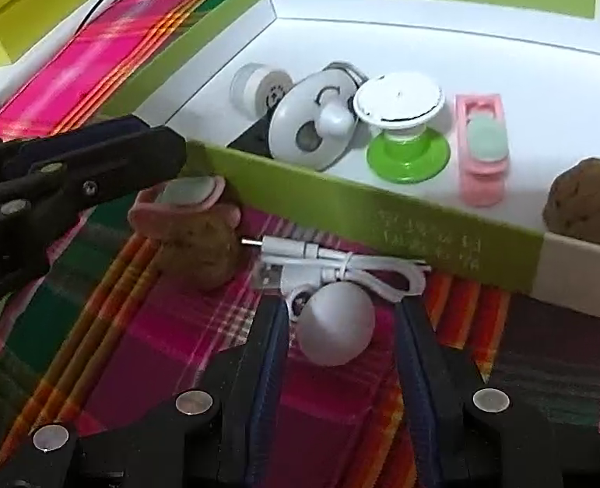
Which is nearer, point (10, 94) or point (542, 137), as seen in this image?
point (542, 137)

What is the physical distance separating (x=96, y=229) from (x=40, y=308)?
1.90 inches

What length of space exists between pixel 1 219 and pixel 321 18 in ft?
0.787

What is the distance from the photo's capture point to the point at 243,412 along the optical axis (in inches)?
3.20

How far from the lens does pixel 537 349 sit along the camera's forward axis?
130 millimetres

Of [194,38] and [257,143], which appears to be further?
[194,38]

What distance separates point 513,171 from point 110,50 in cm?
33.5

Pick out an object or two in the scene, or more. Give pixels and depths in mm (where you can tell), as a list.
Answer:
- green-based knob (406, 128): 158 mm
- white ball (338, 326): 128 mm
- white cable (340, 272)
- white roll (254, 89): 206 mm

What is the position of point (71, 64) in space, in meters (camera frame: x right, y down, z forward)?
(-0.204, -0.151, 0.367)

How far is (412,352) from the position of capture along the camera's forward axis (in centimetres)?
9.8

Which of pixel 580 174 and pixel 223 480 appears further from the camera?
pixel 580 174

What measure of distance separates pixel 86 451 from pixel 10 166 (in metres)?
0.119

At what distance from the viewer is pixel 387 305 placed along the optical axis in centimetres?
15.5

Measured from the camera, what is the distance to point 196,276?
0.166m

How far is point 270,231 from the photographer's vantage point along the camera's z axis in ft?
0.613

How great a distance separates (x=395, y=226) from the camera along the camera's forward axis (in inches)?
5.76

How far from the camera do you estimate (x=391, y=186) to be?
18.1 centimetres

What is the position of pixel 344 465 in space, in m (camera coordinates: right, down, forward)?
(0.012, 0.064, 0.128)
